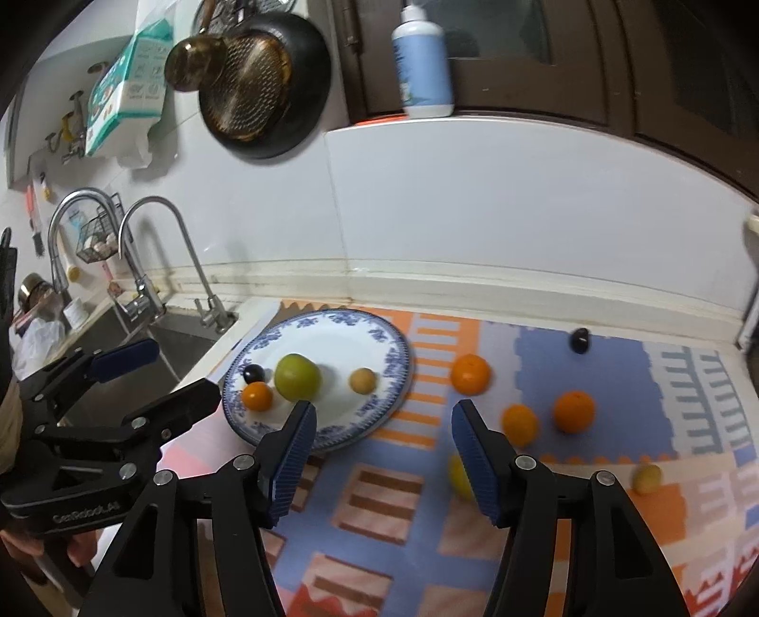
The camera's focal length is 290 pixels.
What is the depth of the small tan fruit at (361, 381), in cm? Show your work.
Real size ≈ 2.8 cm
Endpoints: (348, 381), (377, 381)
Size in pixels = 377 - 348 = 29 px
Distance from the camera = focal length × real size / size in pixels = 290 × 2.8 / 29 = 28.0 cm
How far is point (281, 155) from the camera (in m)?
0.332
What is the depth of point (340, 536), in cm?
17.6
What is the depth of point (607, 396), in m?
0.235
